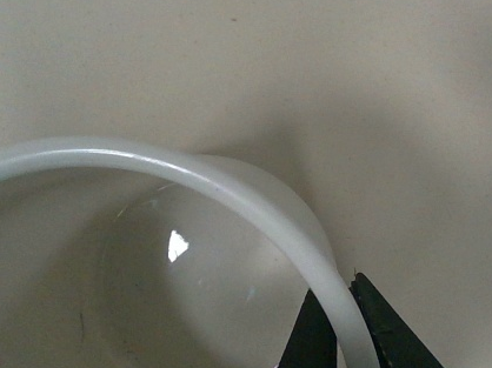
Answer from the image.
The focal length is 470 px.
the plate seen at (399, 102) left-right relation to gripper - Right.
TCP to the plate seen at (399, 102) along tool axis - 9 centimeters.
